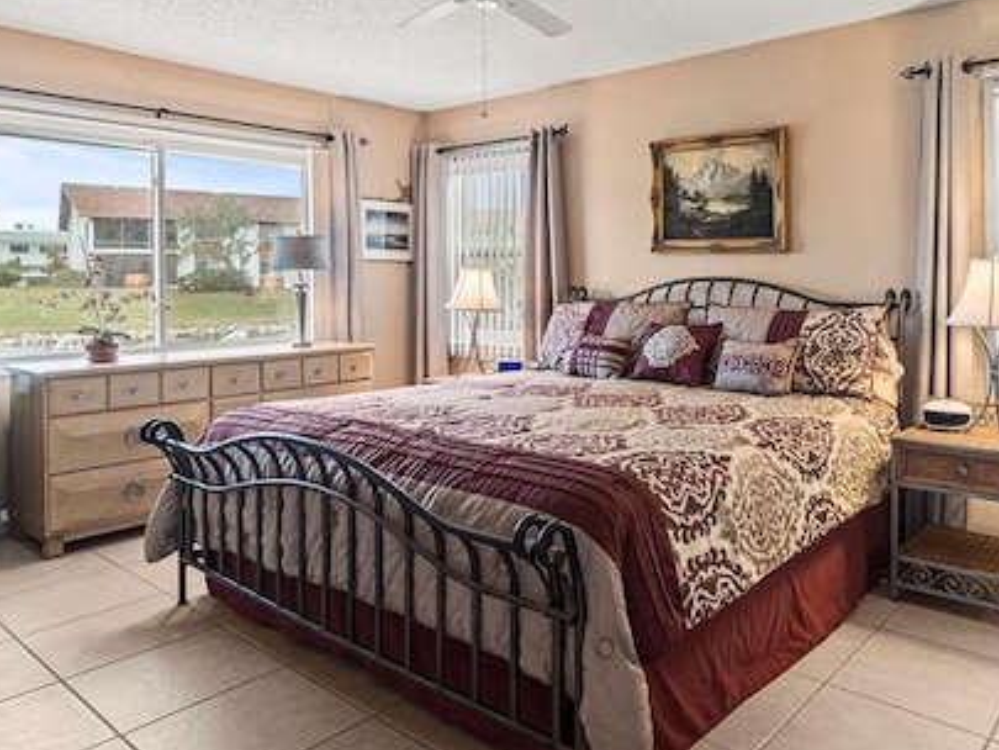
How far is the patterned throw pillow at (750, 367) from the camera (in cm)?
359.2
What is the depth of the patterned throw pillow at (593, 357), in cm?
413.3
